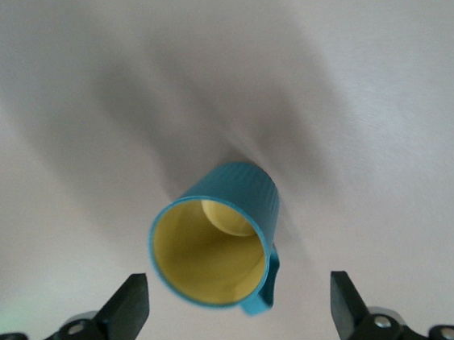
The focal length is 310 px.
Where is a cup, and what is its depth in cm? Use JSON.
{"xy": [212, 249], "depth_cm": 25.4}
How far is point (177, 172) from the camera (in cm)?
28.1
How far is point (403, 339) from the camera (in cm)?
9.8
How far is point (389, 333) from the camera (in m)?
0.098
